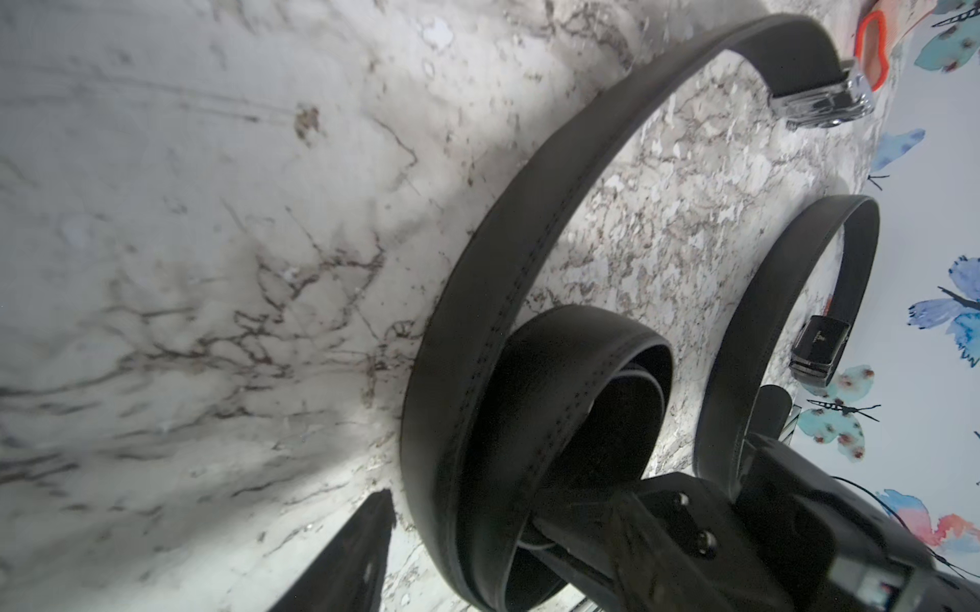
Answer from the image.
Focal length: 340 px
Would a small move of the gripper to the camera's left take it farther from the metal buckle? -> yes
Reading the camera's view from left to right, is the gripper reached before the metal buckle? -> yes
